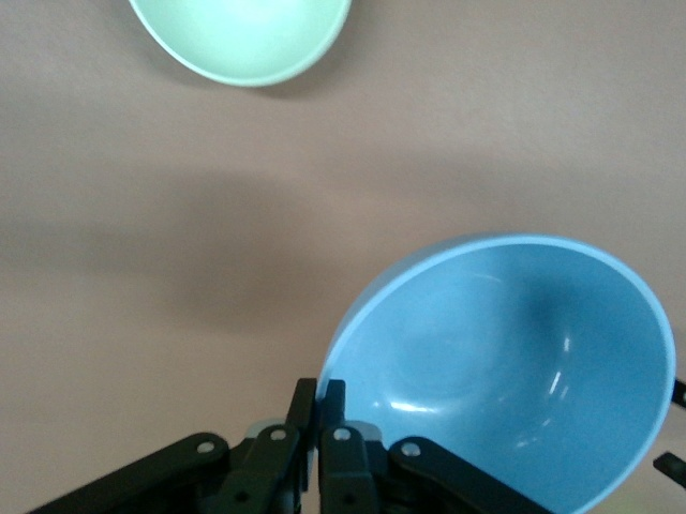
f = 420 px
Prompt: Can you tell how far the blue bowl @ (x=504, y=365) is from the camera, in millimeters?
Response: Seen from the camera, the blue bowl @ (x=504, y=365) lies at a depth of 189 mm.

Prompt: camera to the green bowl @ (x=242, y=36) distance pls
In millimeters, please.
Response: Seen from the camera, the green bowl @ (x=242, y=36) lies at a depth of 288 mm.

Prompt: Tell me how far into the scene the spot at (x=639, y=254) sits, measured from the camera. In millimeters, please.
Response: Looking through the camera, the spot at (x=639, y=254) is about 412 mm away.

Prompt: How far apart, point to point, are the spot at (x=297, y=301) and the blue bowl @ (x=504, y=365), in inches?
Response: The estimated distance from the blue bowl @ (x=504, y=365) to the spot at (x=297, y=301) is 8.8 in.

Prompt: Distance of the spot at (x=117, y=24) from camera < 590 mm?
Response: yes

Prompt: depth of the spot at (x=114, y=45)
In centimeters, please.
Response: Looking through the camera, the spot at (x=114, y=45) is about 29.2 cm away.

